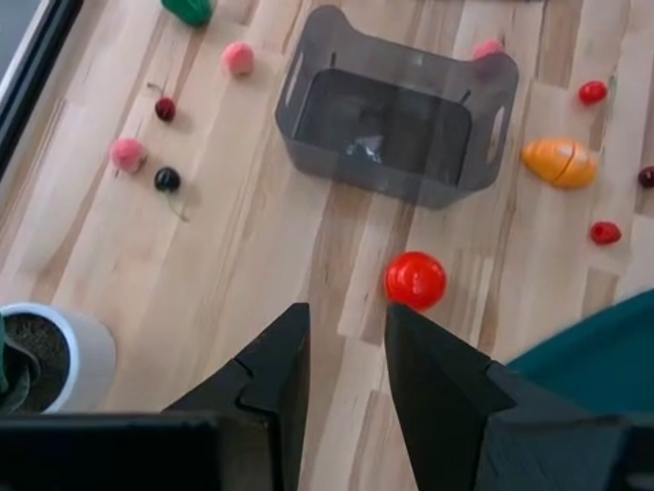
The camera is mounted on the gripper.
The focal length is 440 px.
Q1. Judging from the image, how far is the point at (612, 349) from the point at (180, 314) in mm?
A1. 411 mm

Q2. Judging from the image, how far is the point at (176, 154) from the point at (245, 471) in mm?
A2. 445 mm

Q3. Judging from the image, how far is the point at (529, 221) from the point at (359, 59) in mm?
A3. 241 mm

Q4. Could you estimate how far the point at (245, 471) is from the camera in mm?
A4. 43 mm

